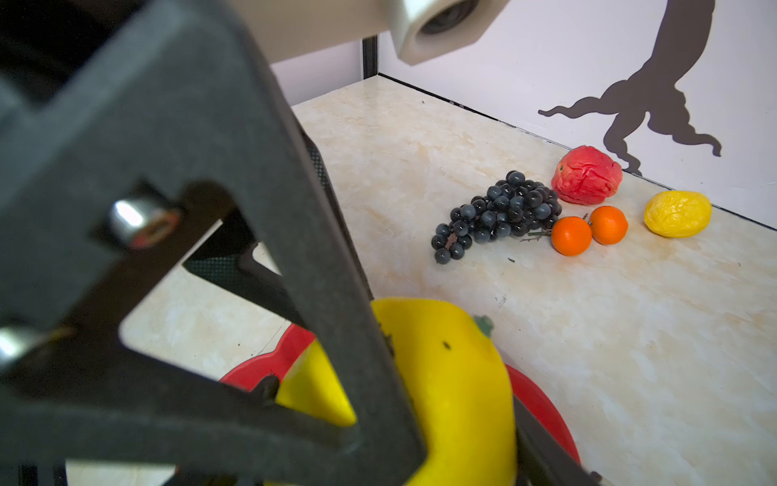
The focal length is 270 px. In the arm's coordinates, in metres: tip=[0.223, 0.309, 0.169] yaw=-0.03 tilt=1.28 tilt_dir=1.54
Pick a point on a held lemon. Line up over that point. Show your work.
Held lemon: pixel (458, 378)
Where the gripper would land: (380, 389)
Gap right in the image ≈ 0.017 m
Gap up in the image ≈ -0.011 m, ignoring height (the point only appears above the landing spot because of the viewpoint)
Image right, in the arm's axes = (cos(yaw), sin(yaw)) = (cos(-0.03), sin(-0.03)) = (1.000, -0.030)
Image up, in the arm's axes = (-sin(yaw), cos(yaw)) = (0.030, 1.000)
Move = gap right × image right + gap up × image up = 0.017 × (1.000, -0.030) + (-0.011) × (0.030, 1.000) = (0.017, -0.012) m
New position = tip + move = (0.223, 0.309) + (0.017, -0.012) = (0.240, 0.297) m
Distance to move = √(0.017² + (-0.012)²) = 0.021 m
Lined up before the move (within 0.02 m)? 0.021 ≥ 0.02, so no
